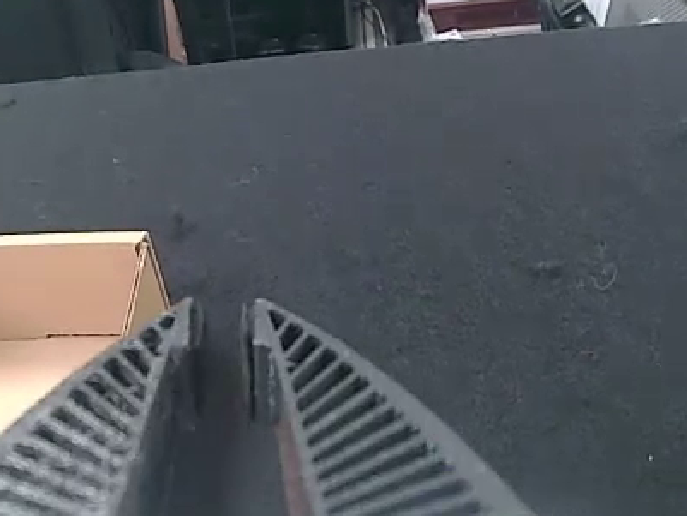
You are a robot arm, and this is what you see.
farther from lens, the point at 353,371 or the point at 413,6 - the point at 413,6
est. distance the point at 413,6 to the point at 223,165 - 167.2cm
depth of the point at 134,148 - 37.6cm
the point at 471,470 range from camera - 9.7cm
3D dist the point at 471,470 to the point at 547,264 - 21.8cm
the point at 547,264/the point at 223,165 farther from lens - the point at 223,165
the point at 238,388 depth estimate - 27.3cm
